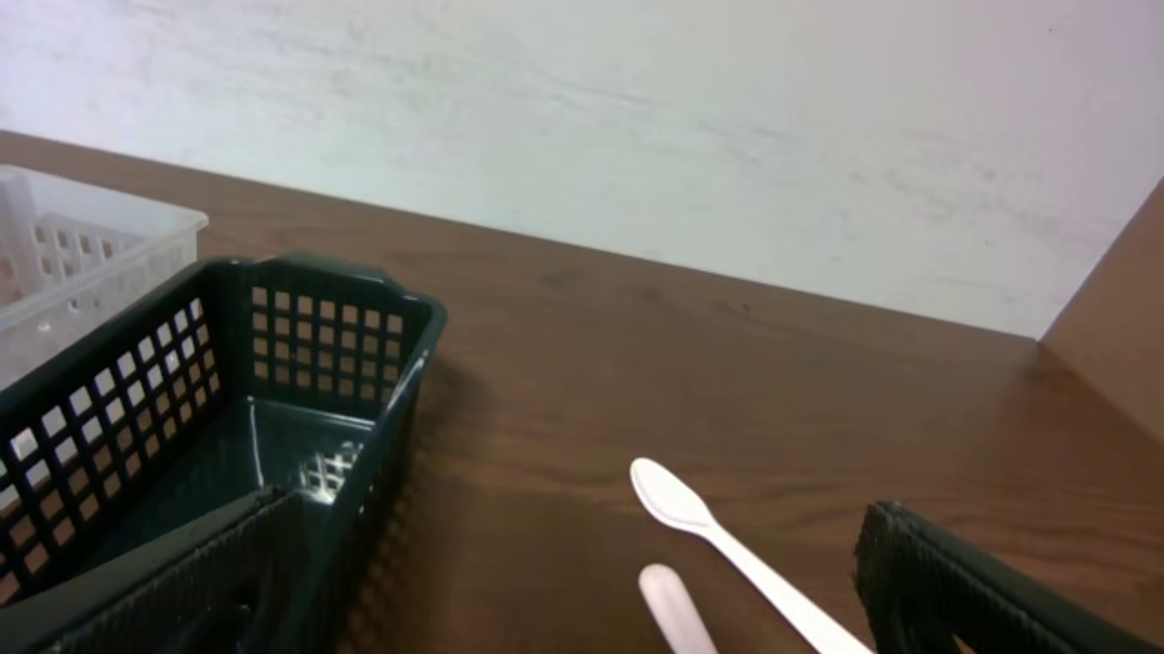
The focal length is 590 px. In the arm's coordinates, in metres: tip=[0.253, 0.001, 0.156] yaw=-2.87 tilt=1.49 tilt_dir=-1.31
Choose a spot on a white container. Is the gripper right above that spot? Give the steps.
White container: at (95, 242)
Where the gripper would land: below the image
Gap right in the image ~ -0.260 m
Gap up in the image ~ 0.236 m
Image right, in the arm's axes = (cos(yaw), sin(yaw)) = (cos(-2.87), sin(-2.87)) = (-0.963, -0.268)
Image up, in the arm's axes = (-sin(yaw), cos(yaw)) = (0.268, -0.963)
Move = gap right * image right + gap up * image up = -0.260 * (-0.963, -0.268) + 0.236 * (0.268, -0.963) = (0.314, -0.158) m
New position = tip + move = (0.253, 0.001) + (0.314, -0.158) = (0.567, -0.157) m
Length of the move = sqrt(0.314**2 + (-0.158)**2) = 0.352 m
Lined up (within 0.02 m)? 0.352 >= 0.02, so no
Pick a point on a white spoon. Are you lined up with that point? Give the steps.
White spoon: at (673, 502)
Where the gripper would land: below the image
Gap right in the image ~ 0.076 m
Gap up in the image ~ 0.174 m
Image right, in the arm's axes = (cos(yaw), sin(yaw)) = (cos(-2.87), sin(-2.87)) = (-0.963, -0.268)
Image up, in the arm's axes = (-sin(yaw), cos(yaw)) = (0.268, -0.963)
Move = gap right * image right + gap up * image up = 0.076 * (-0.963, -0.268) + 0.174 * (0.268, -0.963) = (-0.027, -0.188) m
New position = tip + move = (0.253, 0.001) + (-0.027, -0.188) = (0.226, -0.187) m
Length of the move = sqrt((-0.027)**2 + (-0.188)**2) = 0.190 m
Lined up (within 0.02 m)? 0.190 >= 0.02, so no
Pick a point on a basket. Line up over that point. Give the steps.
Basket: at (237, 391)
Where the gripper would land: below the image
Gap right in the image ~ -0.171 m
Gap up in the image ~ 0.196 m
Image right, in the arm's axes = (cos(yaw), sin(yaw)) = (cos(-2.87), sin(-2.87)) = (-0.963, -0.268)
Image up, in the arm's axes = (-sin(yaw), cos(yaw)) = (0.268, -0.963)
Move = gap right * image right + gap up * image up = -0.171 * (-0.963, -0.268) + 0.196 * (0.268, -0.963) = (0.217, -0.143) m
New position = tip + move = (0.253, 0.001) + (0.217, -0.143) = (0.470, -0.142) m
Length of the move = sqrt(0.217**2 + (-0.143)**2) = 0.260 m
Lined up already (within 0.02 m)? 0.260 >= 0.02, so no
